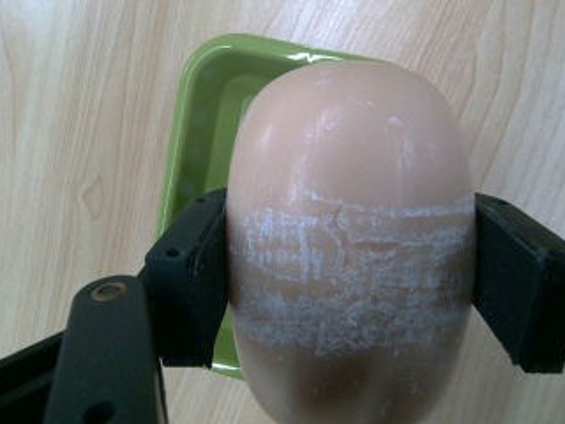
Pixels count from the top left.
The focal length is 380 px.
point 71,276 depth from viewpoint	20.2 centimeters
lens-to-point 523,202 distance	15.4 centimeters
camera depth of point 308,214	6.4 centimeters
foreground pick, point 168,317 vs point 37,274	Point 168,317
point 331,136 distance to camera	6.4 centimeters
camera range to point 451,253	6.8 centimeters
